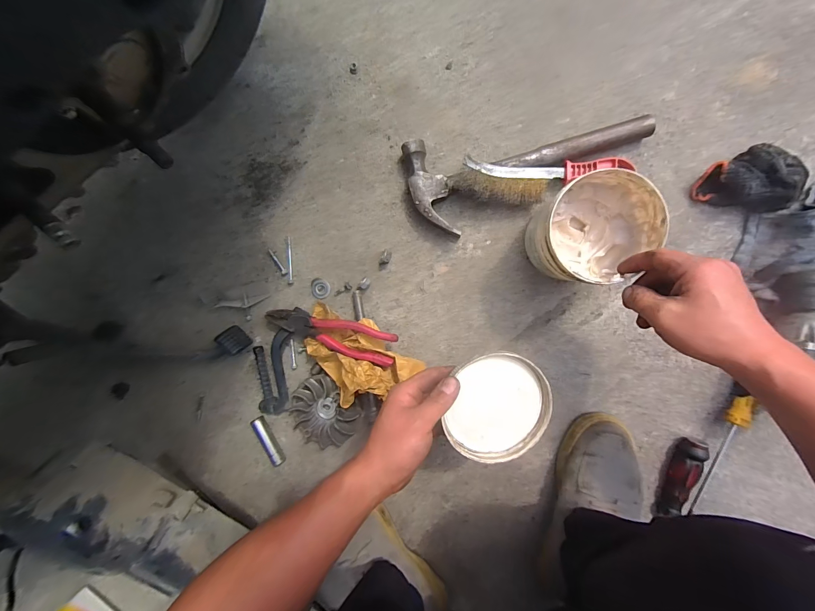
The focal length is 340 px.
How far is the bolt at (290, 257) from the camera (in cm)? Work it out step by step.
Opposite edges: (289, 237), (290, 284)
True size across the view: about 7.4 cm
Size in pixels = sqrt((290 - 289)^2 + (284 - 237)^2) = 47 px
Depth = focal length * true size / size in pixels = 340 * 7.4 / 47 = 53.5 cm
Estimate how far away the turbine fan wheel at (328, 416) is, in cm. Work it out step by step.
Opposite edges: (297, 388), (346, 441)
True size across the view: about 11.2 cm
Size in pixels = sqrt((346 - 297)^2 + (441 - 388)^2) = 72 px
Depth = focal length * true size / size in pixels = 340 * 11.2 / 72 = 52.9 cm
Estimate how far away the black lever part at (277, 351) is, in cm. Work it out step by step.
Opposite edges: (277, 329), (273, 414)
True size across the view: about 13.3 cm
Size in pixels = sqrt((277 - 273)^2 + (414 - 329)^2) = 85 px
Depth = focal length * true size / size in pixels = 340 * 13.3 / 85 = 53.2 cm
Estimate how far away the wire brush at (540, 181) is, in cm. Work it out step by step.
Opposite edges: (462, 170), (634, 171)
True size across the view: about 23.5 cm
Size in pixels = sqrt((634 - 462)^2 + (171 - 170)^2) = 172 px
Depth = focal length * true size / size in pixels = 340 * 23.5 / 172 = 46.5 cm
